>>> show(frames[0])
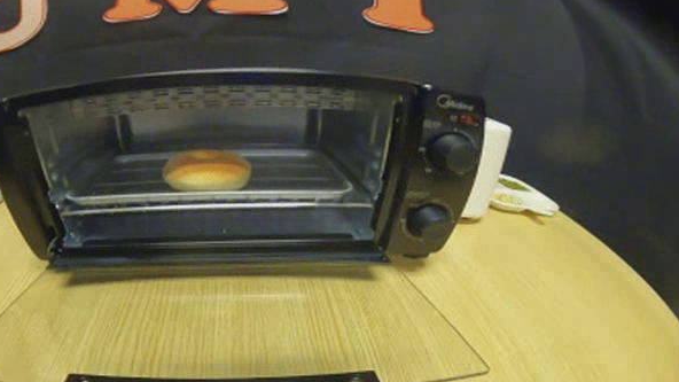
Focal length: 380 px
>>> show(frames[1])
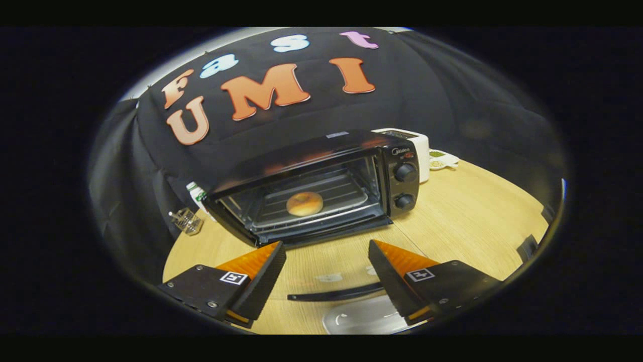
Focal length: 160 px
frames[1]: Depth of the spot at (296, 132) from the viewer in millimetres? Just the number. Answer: 785
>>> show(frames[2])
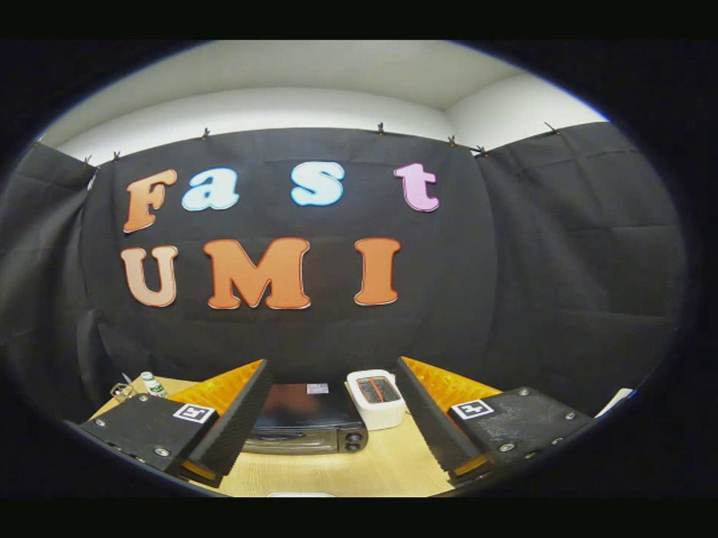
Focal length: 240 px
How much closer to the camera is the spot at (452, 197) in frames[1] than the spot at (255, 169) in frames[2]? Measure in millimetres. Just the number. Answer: 549
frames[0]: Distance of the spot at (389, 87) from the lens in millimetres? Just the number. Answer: 258
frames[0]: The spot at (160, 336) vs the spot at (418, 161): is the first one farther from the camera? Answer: Nope.
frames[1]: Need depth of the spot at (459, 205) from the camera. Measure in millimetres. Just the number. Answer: 279
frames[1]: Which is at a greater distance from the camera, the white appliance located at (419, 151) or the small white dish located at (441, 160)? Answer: small white dish
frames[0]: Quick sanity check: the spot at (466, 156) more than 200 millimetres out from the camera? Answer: Yep.
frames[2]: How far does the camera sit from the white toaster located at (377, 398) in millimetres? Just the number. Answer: 608
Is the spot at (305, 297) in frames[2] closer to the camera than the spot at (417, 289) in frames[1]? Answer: Nope.
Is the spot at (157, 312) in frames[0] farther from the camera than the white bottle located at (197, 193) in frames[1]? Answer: Nope.
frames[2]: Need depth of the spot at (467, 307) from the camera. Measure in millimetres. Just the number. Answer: 1086
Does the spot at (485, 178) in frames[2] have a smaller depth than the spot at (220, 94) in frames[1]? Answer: Nope.
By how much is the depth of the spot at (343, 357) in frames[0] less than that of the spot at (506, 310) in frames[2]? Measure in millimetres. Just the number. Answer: 851
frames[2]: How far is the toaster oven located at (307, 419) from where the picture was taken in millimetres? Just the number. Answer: 460
